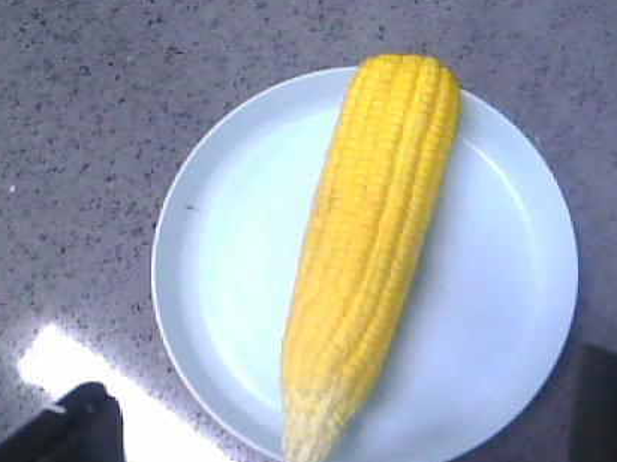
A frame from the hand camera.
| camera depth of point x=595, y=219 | 33.7 centimetres |
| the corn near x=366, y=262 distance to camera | 29.0 centimetres |
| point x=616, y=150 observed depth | 34.5 centimetres |
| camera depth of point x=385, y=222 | 29.3 centimetres |
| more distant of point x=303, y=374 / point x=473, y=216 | point x=473, y=216 |
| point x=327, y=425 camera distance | 28.7 centimetres |
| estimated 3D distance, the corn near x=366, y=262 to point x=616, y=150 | 14.4 centimetres |
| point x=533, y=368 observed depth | 30.4 centimetres |
